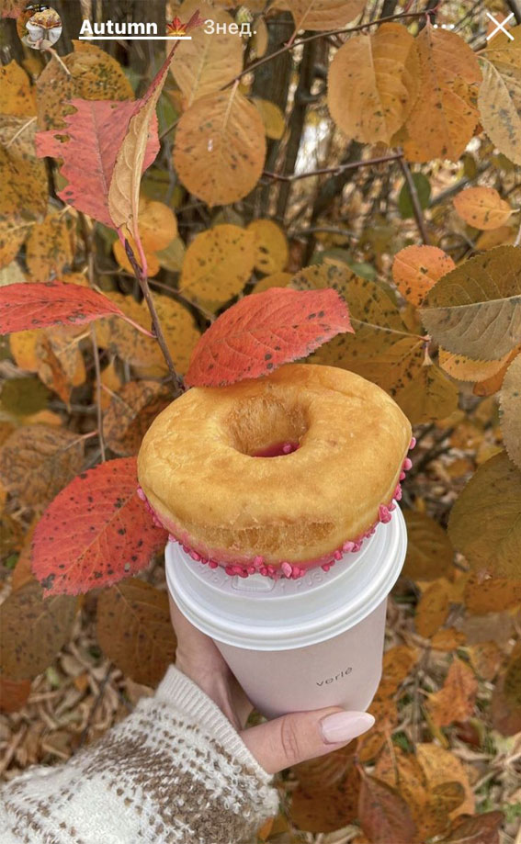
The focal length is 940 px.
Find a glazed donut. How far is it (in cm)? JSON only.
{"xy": [276, 468], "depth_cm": 31.6}
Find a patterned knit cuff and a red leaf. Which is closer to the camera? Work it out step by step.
Patterned knit cuff: pixel (207, 717), depth: about 40.2 cm
Red leaf: pixel (266, 333), depth: about 33.6 cm
Compare the depths: 33.6 < 40.2
Closer: red leaf
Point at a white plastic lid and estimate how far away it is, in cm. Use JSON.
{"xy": [286, 597], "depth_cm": 34.8}
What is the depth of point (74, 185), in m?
0.353
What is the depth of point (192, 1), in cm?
41.3
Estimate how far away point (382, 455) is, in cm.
32.1
